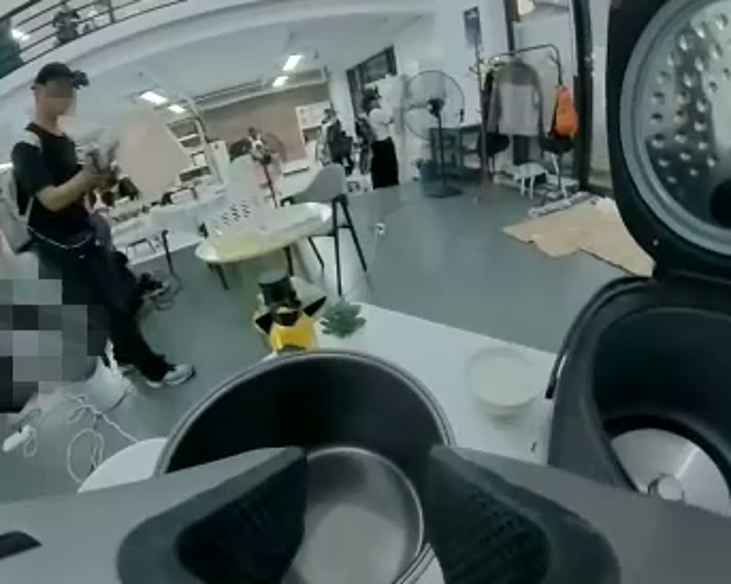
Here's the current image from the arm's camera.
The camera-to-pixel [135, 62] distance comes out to 2.6m.
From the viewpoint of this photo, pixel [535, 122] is 2.8m away.
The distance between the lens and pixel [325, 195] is 2.1m.
